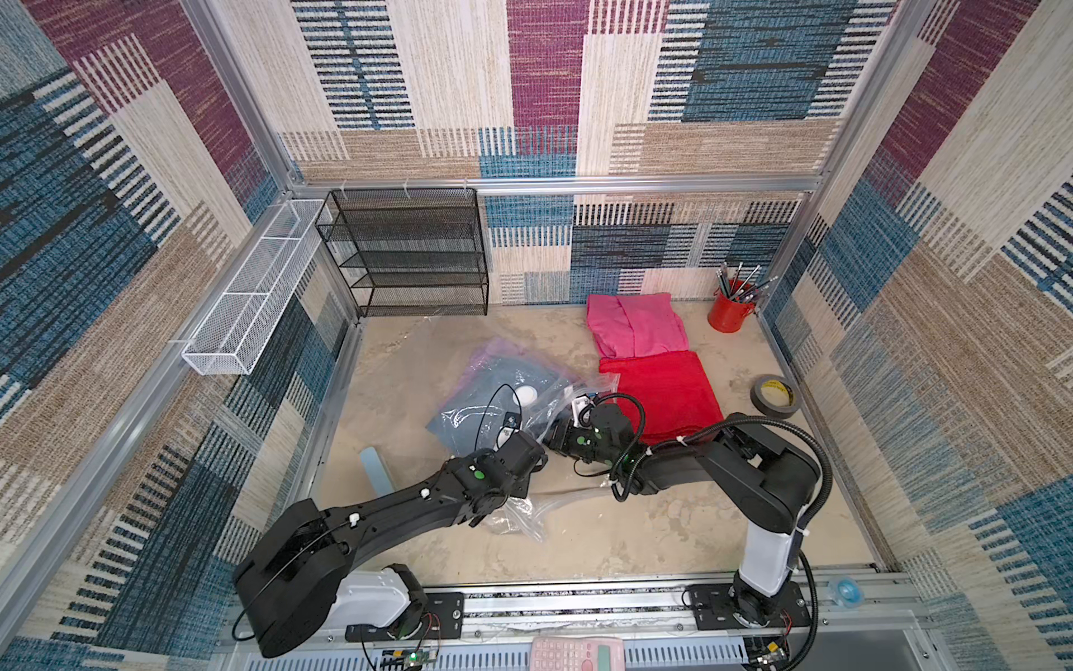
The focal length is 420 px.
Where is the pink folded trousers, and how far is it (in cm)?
(625, 325), 110.6 cm
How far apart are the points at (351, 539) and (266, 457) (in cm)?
55.3
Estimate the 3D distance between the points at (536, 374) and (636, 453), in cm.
31.6
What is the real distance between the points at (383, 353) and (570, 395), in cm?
57.0
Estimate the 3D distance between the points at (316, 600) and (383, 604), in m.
0.212
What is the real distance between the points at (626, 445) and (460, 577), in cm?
40.2
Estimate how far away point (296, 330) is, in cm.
98.6
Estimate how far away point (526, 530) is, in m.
0.788
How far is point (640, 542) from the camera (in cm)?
82.9
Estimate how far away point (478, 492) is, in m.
0.586
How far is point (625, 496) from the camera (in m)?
0.708
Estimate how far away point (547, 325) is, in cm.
118.8
